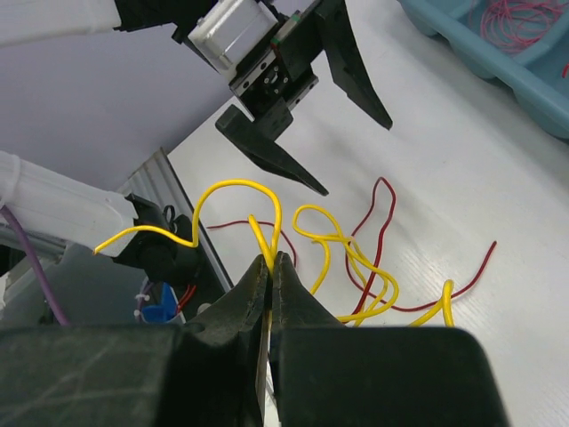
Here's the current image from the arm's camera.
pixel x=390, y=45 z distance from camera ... 21.8 inches.
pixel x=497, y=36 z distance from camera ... 18.0 inches.
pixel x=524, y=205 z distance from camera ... 14.8 inches.
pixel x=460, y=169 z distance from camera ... 16.6 inches.
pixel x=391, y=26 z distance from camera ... 22.5 inches.
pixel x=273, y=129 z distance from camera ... 13.3 inches.
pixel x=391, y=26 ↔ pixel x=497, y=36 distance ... 6.8 inches.
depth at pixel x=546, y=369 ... 12.3 inches.
